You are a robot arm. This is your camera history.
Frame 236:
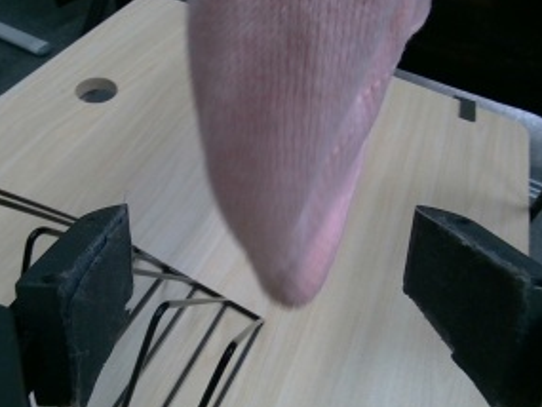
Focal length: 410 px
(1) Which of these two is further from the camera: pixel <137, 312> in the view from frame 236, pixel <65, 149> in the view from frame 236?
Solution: Pixel <65, 149> in the view from frame 236
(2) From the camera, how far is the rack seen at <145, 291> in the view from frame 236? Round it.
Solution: 35 cm
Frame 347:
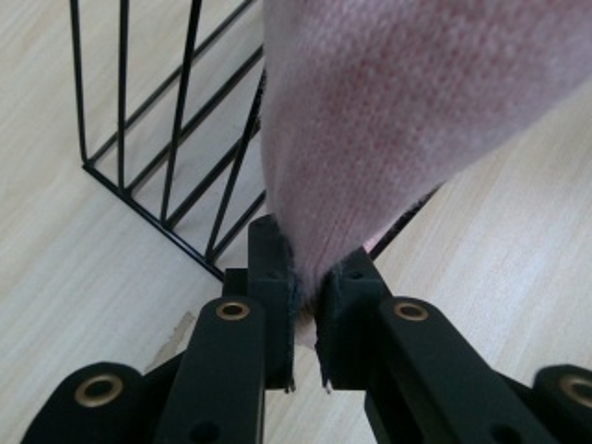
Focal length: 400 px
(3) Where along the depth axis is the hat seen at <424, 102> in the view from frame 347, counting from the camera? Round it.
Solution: 6 cm
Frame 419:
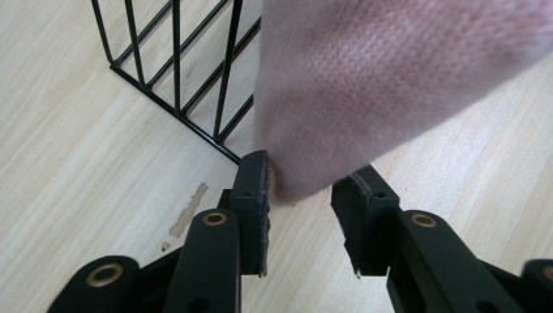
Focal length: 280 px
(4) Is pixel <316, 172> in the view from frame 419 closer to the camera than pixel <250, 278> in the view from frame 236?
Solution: Yes
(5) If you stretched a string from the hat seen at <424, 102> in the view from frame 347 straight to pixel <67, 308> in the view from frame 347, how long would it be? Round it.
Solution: 22 cm
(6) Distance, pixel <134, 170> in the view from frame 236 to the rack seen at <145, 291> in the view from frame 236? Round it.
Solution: 14 cm
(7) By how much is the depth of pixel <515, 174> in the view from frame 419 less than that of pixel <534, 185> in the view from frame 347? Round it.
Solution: 6 cm
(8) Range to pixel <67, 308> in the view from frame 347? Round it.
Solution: 21 cm
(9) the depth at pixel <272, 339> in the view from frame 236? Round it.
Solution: 34 cm
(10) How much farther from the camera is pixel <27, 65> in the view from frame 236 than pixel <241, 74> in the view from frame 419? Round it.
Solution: 130 cm
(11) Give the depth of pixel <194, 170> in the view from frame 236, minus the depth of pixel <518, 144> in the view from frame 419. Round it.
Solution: 25 cm
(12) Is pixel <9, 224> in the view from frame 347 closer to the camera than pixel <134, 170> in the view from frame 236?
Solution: Yes
